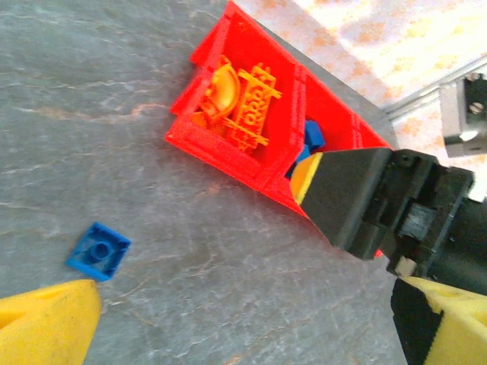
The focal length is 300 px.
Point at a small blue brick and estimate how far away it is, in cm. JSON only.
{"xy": [313, 136], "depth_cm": 43.9}
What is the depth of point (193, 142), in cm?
28.8
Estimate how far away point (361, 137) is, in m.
0.470
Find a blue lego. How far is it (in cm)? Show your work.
Location: (100, 250)
Endpoints: (79, 241), (119, 263)
Span in pixels = sqrt((119 - 79)^2 + (263 - 241)^2) = 46 px
Actual span: about 3.2 cm
Distance from the camera = focal length * actual span / span in pixels = 300 * 3.2 / 46 = 20.9 cm
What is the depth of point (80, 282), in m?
0.089
